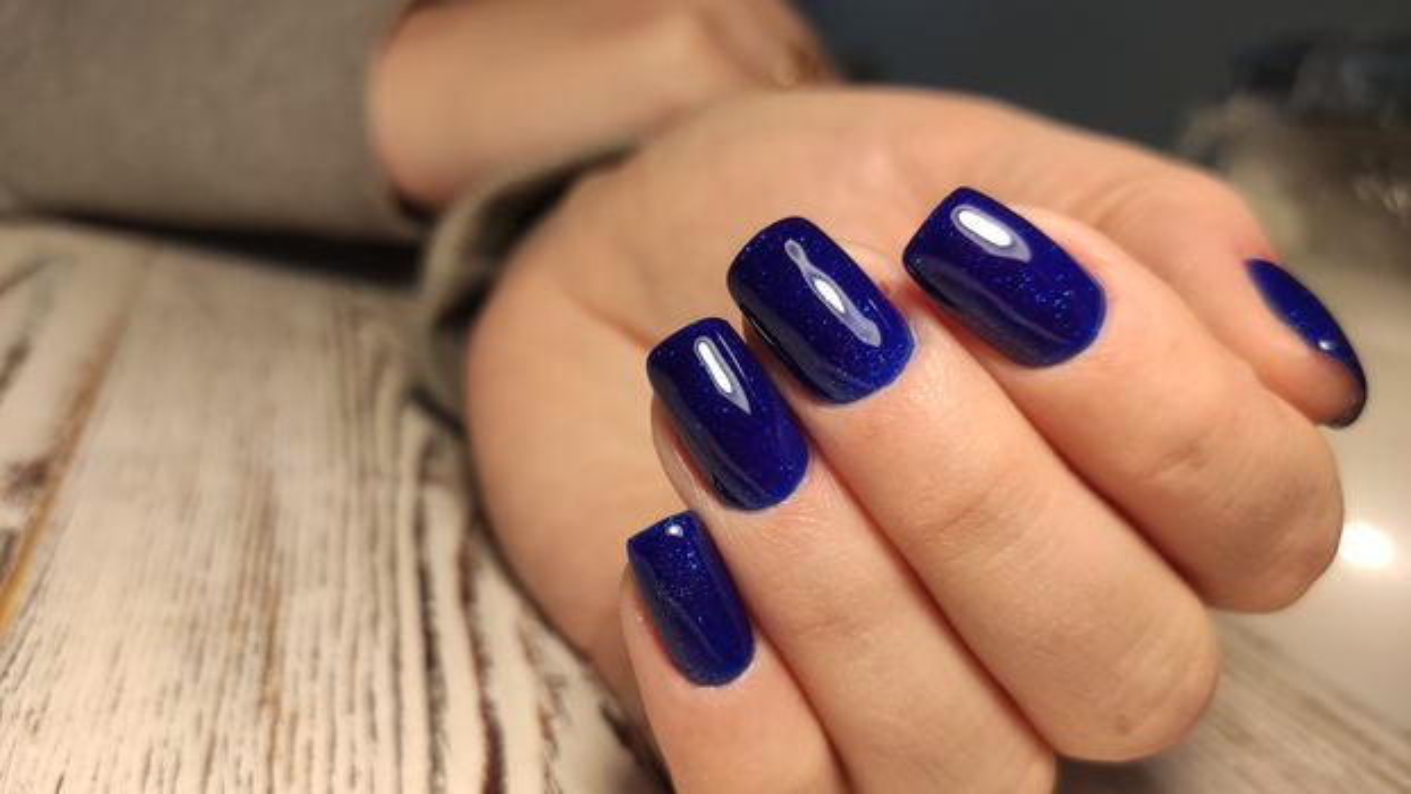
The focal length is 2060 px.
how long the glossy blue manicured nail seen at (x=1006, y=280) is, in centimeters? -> 1.5
